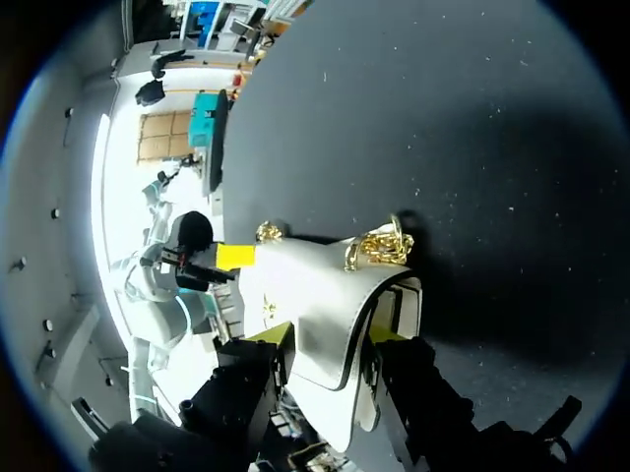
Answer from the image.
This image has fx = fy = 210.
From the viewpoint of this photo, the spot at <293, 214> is 21.6 cm away.
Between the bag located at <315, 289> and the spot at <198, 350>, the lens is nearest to the bag located at <315, 289>.
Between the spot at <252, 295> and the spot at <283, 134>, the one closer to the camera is the spot at <252, 295>.
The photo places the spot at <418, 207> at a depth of 10.3 cm.
